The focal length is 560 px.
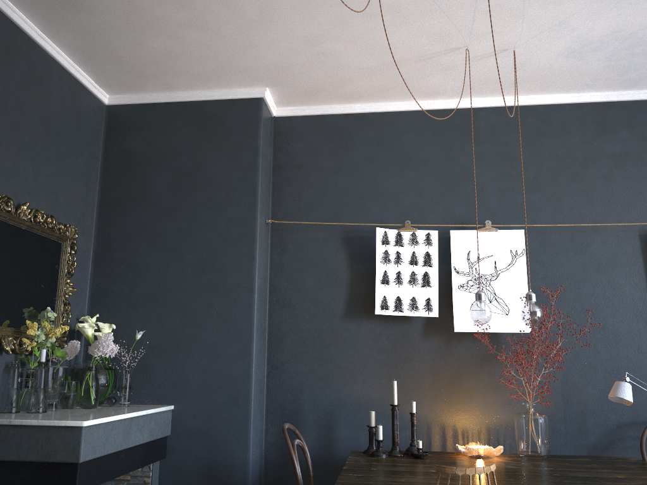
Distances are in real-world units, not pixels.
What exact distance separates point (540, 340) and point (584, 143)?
4.62ft

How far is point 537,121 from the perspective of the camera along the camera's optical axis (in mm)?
3748

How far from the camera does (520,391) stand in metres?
3.42

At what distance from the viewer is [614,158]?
11.9 ft

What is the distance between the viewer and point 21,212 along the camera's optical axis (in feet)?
9.45

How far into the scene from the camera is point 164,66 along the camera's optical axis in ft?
11.3

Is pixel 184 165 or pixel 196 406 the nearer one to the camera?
pixel 196 406

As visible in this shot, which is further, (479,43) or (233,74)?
(233,74)

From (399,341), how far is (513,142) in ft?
5.02

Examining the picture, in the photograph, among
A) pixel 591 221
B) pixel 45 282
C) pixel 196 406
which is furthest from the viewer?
pixel 591 221

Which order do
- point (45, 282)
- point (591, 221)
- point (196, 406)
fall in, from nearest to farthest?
point (45, 282)
point (196, 406)
point (591, 221)

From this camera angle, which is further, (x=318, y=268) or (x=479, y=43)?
(x=318, y=268)

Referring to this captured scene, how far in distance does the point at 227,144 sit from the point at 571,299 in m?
2.40

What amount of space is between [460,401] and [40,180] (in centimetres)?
278

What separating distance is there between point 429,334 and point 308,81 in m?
1.79

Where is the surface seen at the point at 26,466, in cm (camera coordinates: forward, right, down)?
(242, -129, 93)

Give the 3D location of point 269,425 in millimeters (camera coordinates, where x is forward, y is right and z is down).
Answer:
(3568, -344, 1108)

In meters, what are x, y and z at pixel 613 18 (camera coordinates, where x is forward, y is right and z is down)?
(2.92, 1.51, -1.21)

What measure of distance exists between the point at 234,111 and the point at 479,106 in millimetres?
1652

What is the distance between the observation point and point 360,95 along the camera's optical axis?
12.4 feet

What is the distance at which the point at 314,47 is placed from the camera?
3.21 m

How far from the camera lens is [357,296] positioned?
3.66 m

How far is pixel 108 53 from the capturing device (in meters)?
3.29
